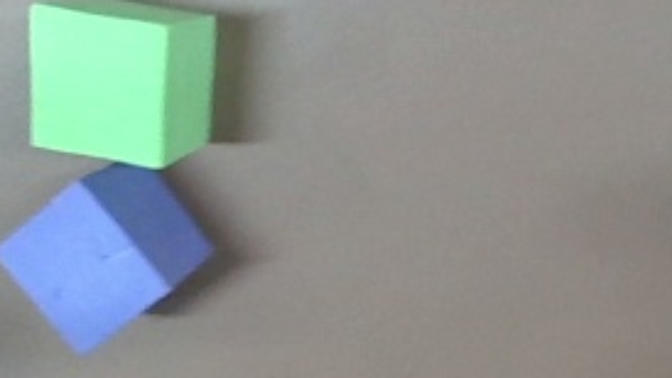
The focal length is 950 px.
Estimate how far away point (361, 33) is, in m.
0.43
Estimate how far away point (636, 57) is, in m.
0.41
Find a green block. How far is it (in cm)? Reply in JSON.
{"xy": [121, 67], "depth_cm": 38.9}
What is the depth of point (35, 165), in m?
0.47
